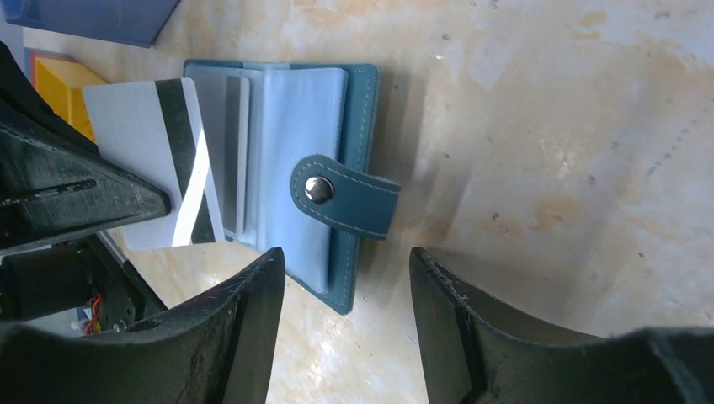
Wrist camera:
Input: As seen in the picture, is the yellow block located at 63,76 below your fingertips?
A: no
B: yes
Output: A
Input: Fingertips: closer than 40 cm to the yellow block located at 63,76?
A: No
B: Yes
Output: B
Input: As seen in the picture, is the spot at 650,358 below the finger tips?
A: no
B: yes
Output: B
